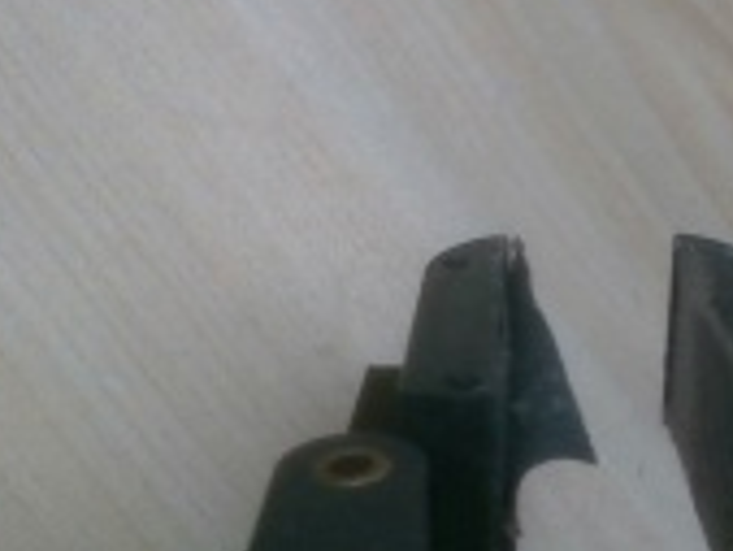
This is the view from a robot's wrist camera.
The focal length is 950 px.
The estimated depth of point (28,132) from the camera is 5.8 in.
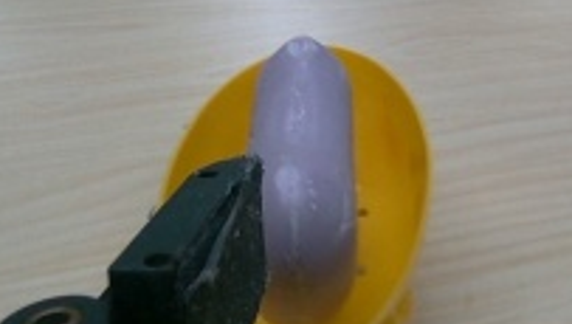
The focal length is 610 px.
The estimated depth of the bowl at pixel (395,164) from the camera is 8.0 in.
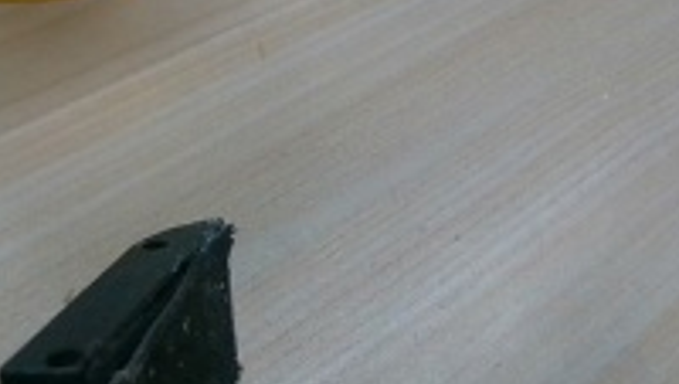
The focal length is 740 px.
The estimated depth of point (606,378) from the camera is 5.2 in.
